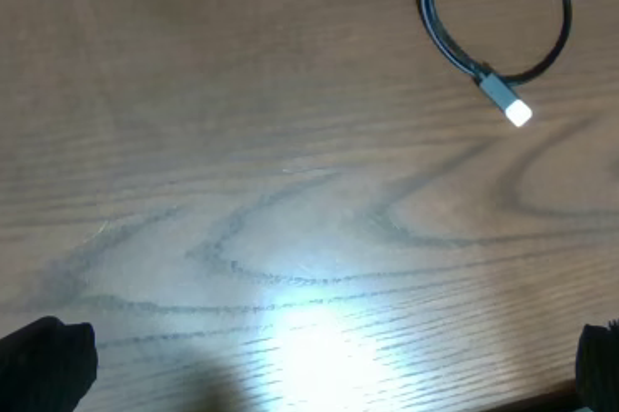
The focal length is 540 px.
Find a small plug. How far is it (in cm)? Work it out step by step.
Position in the image: (496, 90)
Endpoints: (485, 77), (527, 122)
Size in pixels = sqrt((527 - 485)^2 + (122 - 77)^2) = 62 px
Actual size: about 4.5 cm
Depth = focal length * actual size / size in pixels = 540 * 4.5 / 62 = 39.2 cm
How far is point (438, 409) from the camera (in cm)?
39.1
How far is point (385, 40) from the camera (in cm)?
35.8
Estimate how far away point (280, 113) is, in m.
0.349
